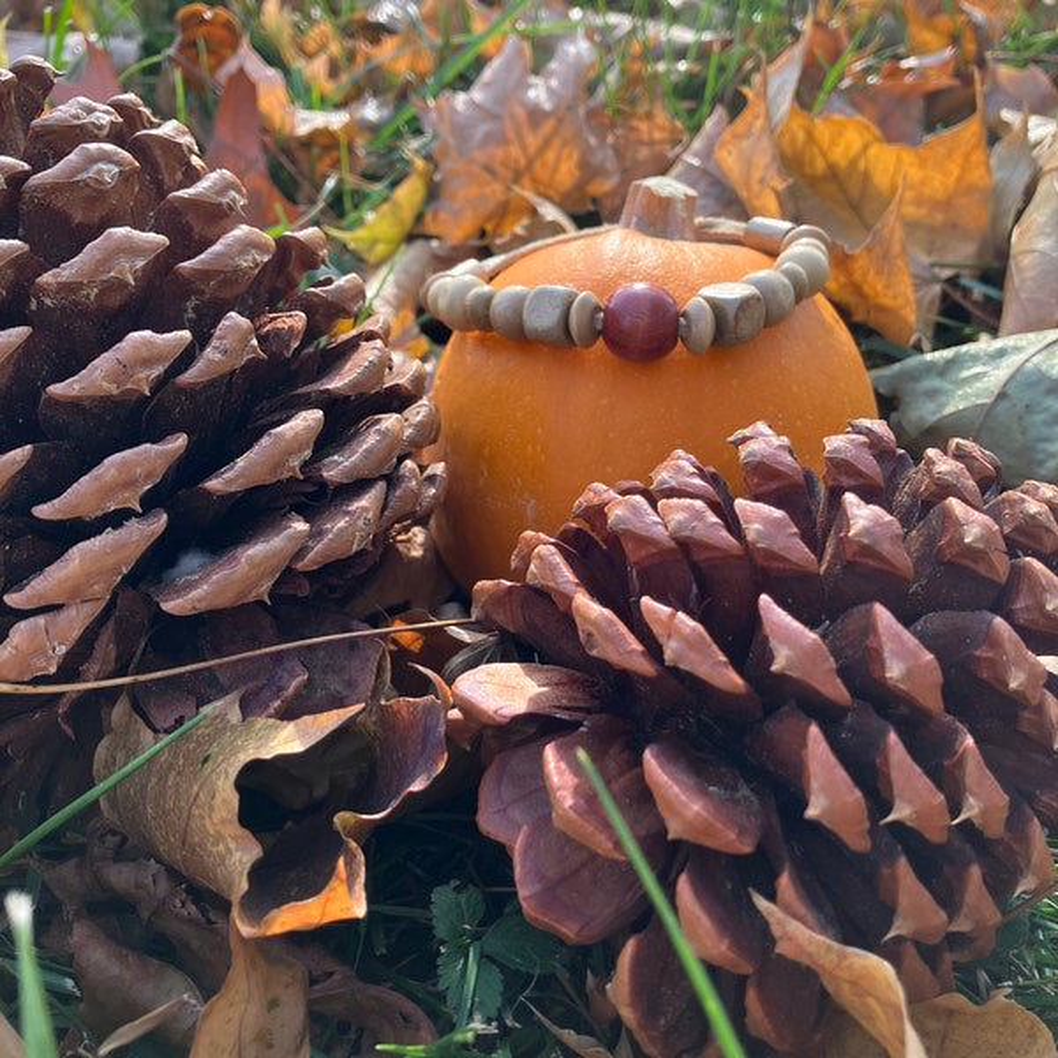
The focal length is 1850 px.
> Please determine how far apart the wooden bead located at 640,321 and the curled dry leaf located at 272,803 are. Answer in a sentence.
They're about 103 millimeters apart.
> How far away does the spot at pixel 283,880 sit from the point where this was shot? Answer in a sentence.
The depth is 281 millimeters.
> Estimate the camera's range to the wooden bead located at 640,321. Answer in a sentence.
The camera is 320 millimeters from the wooden bead located at 640,321.
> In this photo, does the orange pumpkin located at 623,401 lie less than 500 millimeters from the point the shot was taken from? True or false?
true
